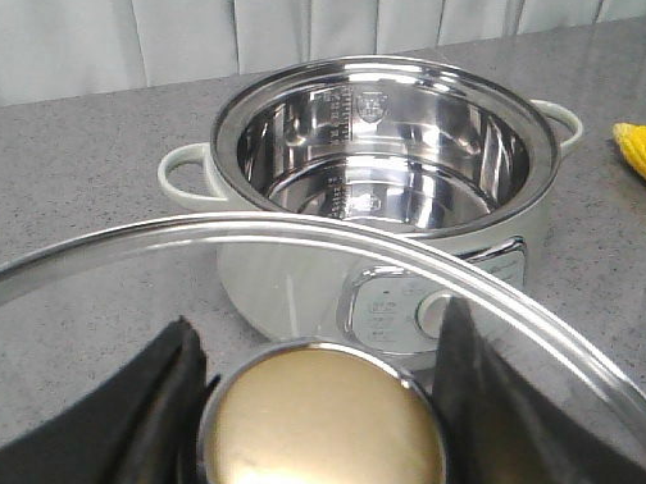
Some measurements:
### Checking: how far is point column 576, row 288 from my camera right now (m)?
0.502

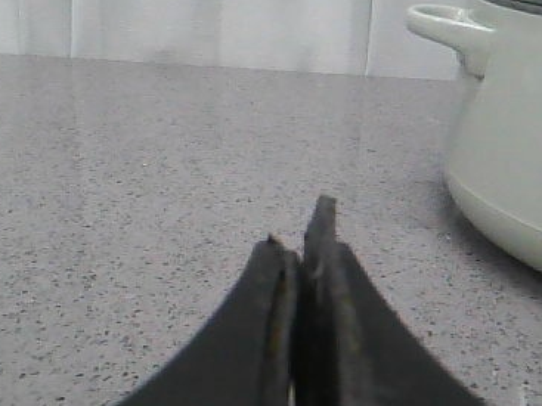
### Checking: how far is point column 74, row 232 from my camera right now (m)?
0.393

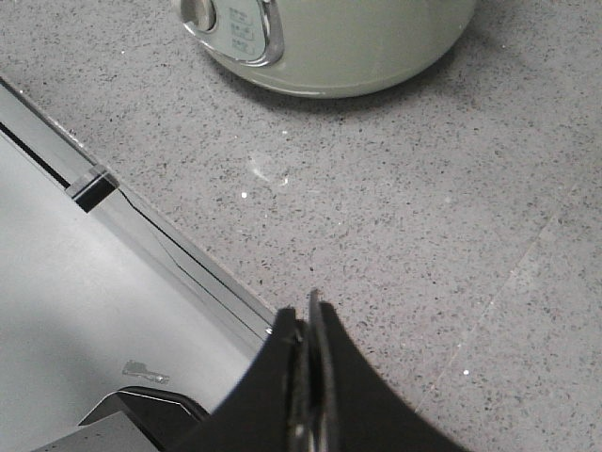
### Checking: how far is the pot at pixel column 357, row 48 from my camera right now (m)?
0.310

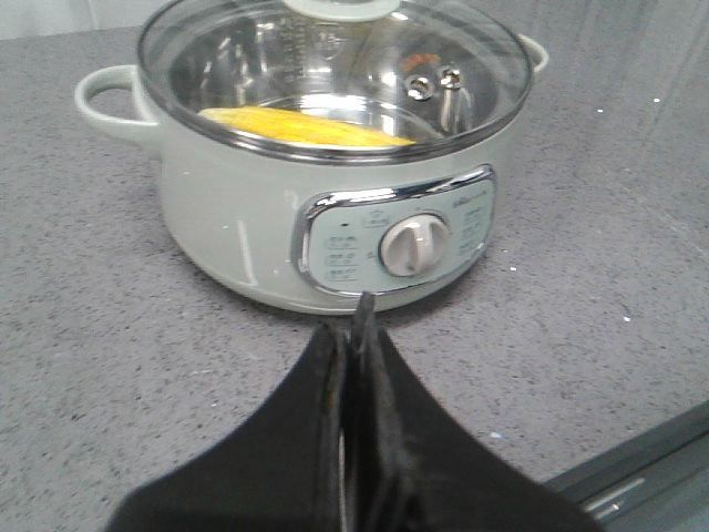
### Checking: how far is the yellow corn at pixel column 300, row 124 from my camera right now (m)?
0.349

